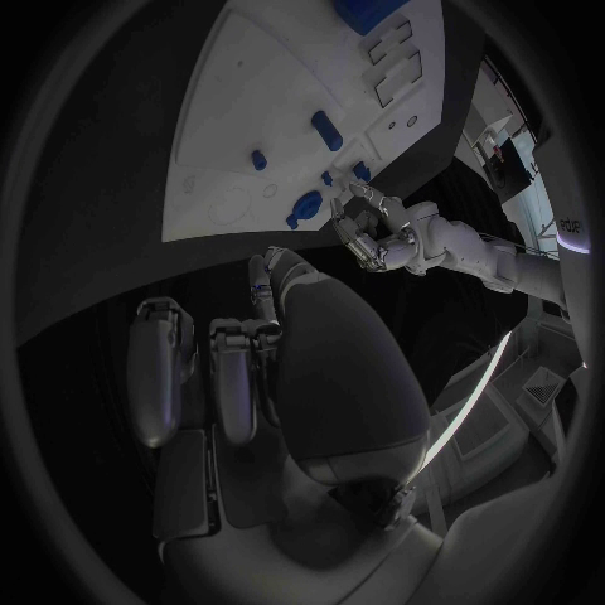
Is the spot at pixel [259, 232] out past 21 inches from the camera? Write 1 for yes and 0 for no.
Answer:
0
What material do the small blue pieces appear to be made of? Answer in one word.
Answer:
plastic
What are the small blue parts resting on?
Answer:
a white board
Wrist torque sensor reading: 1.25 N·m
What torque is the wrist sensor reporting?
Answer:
The wrist sensor is reporting a torque of 1.25 N·m.
Between the spot at pixel [338, 174] and the spot at pixel [259, 232], how far is it? Answer in inches. Number only.
Answer:
6.9
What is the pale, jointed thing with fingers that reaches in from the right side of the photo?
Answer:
a robot arm and hand
Calculate the distance from the spot @ [306, 208] to the spot at pixel [281, 238]. Answer in inches. Number only.
Answer:
5.0
